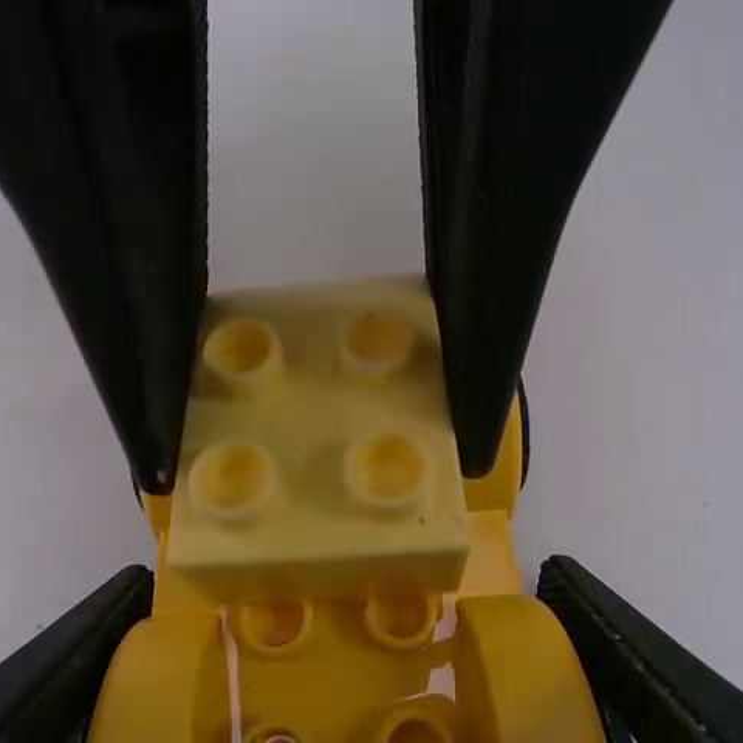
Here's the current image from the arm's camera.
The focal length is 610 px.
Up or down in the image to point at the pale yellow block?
Up
